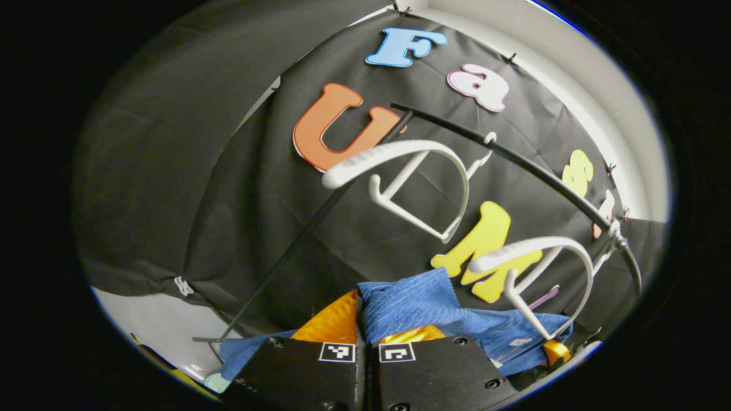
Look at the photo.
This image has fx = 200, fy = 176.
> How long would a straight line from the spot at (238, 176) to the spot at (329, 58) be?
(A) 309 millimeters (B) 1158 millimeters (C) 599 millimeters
(C) 599 millimeters
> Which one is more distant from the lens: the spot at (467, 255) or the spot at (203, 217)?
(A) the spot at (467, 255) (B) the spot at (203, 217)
(B) the spot at (203, 217)
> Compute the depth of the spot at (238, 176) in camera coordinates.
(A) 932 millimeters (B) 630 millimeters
(B) 630 millimeters
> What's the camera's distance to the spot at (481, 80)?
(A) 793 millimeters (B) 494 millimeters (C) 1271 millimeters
(B) 494 millimeters
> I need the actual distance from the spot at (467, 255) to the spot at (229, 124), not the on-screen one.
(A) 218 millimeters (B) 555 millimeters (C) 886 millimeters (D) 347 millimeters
(C) 886 millimeters
